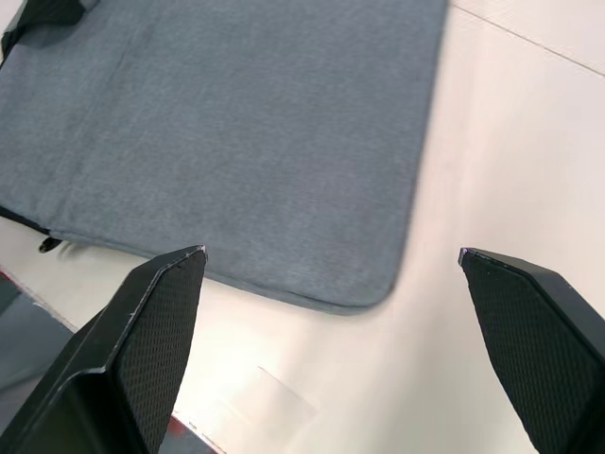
Along the viewing direction, how far away is pixel (257, 117)?
About 23.7 cm
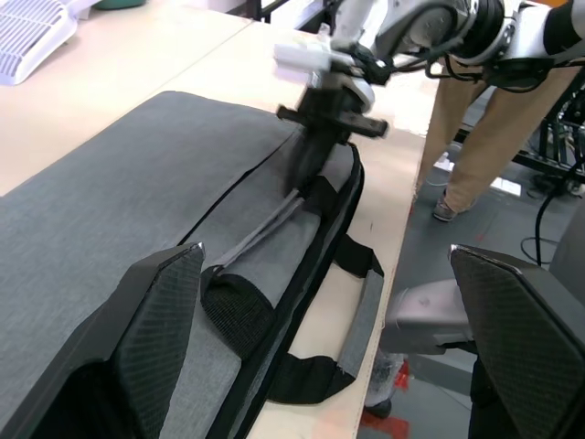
Along the viewing direction, how far away is pixel (342, 217)?
About 33.2 cm
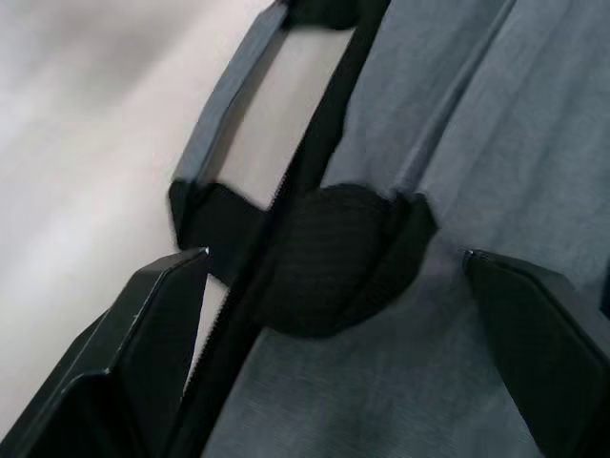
Along the viewing direction, how far away is pixel (395, 45)?
About 12.4 cm
